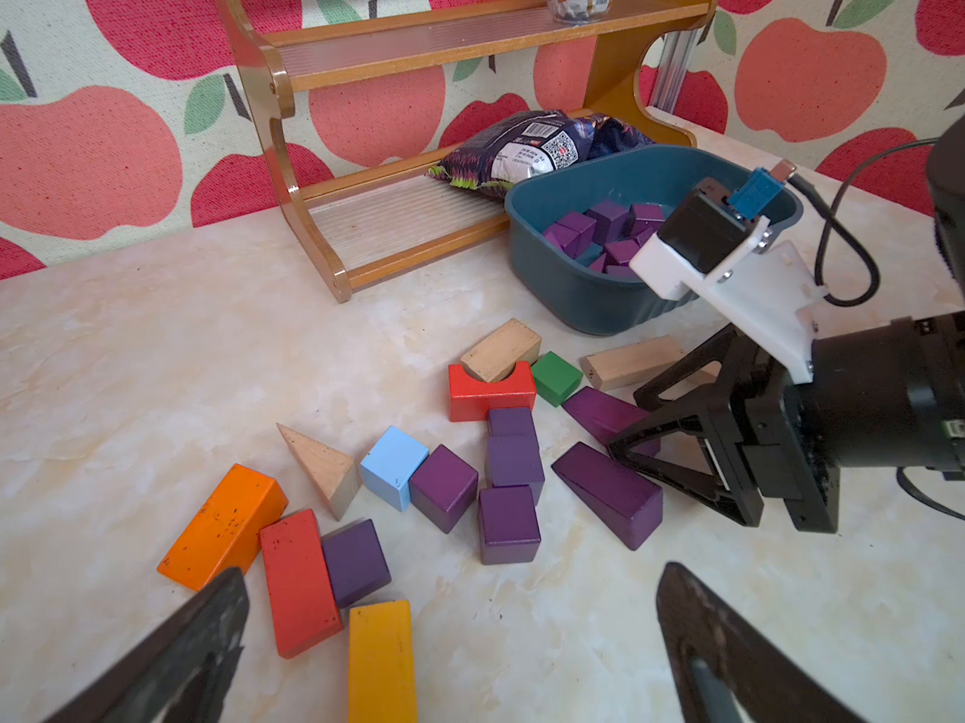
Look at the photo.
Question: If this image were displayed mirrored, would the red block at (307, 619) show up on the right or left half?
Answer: right

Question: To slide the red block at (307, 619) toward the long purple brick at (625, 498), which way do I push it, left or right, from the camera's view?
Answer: right

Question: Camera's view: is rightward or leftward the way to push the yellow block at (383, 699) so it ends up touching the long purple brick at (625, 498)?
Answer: rightward

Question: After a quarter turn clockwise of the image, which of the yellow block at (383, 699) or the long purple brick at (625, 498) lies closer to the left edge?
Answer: the yellow block

